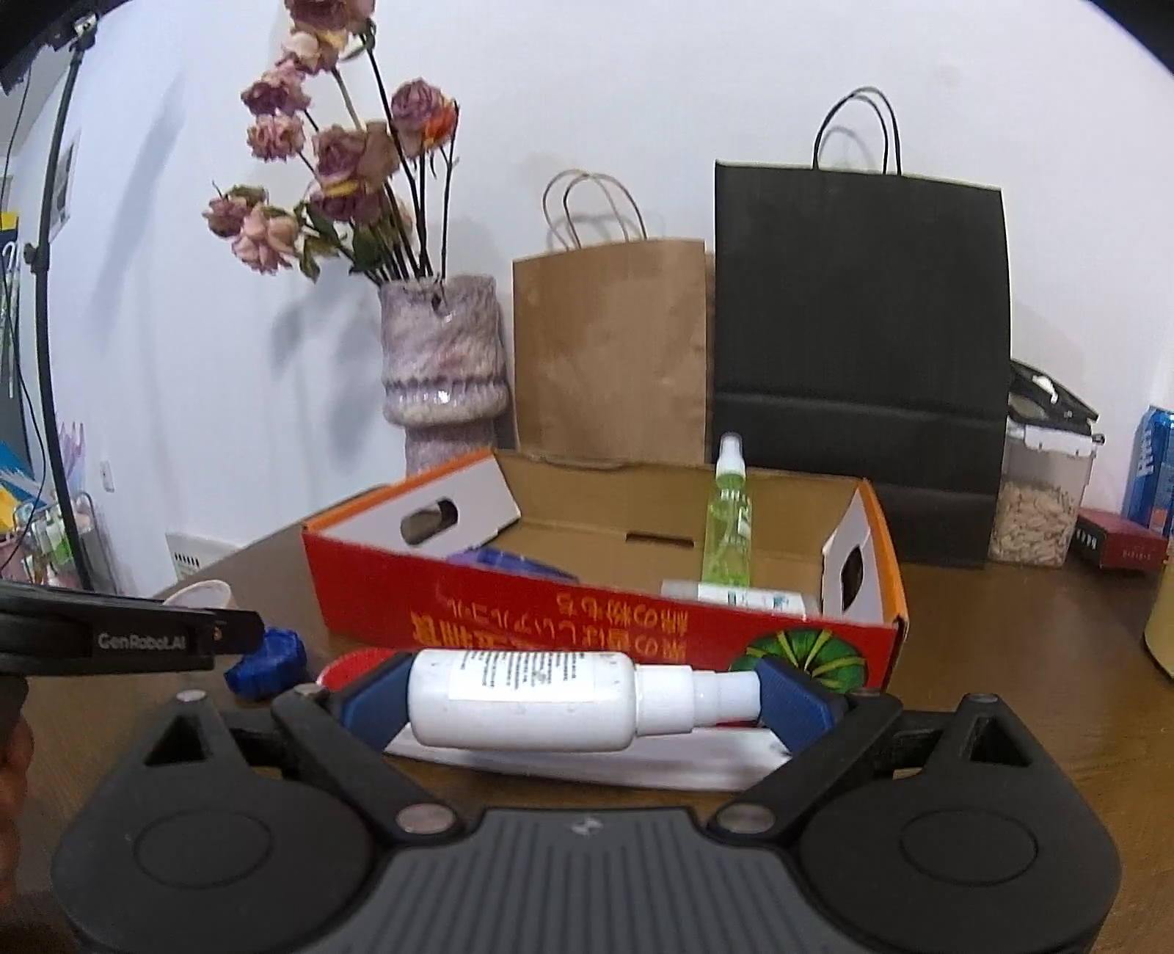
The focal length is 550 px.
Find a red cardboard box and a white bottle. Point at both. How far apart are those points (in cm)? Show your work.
Red cardboard box: at (625, 528), depth ≈ 47.3 cm
White bottle: at (499, 700), depth ≈ 12.1 cm
Difference across the image ≈ 6.6 cm
Depth difference = 47.3 - 12.1 = 35.2 cm
Straight-line distance = √(difference across the image² + depth difference²) = √(6.6² + 35.2²) = 35.8 cm
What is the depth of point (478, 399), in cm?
52.0
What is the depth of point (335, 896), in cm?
3.9
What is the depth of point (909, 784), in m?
0.056
